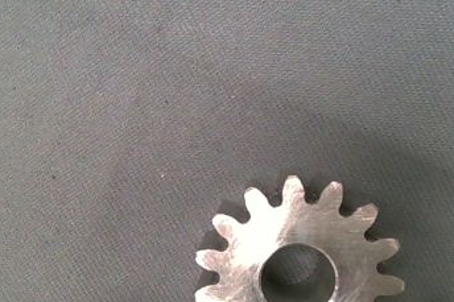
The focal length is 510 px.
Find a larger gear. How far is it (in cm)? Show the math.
Location: (291, 222)
Endpoints: (219, 277), (396, 277)
Size in pixels = 396 - 219 = 177 px
True size ≈ 3.8 cm
Depth = focal length * true size / size in pixels = 510 * 3.8 / 177 = 10.9 cm
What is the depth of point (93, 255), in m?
0.128
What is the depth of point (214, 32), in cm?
11.9
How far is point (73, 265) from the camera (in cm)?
12.8
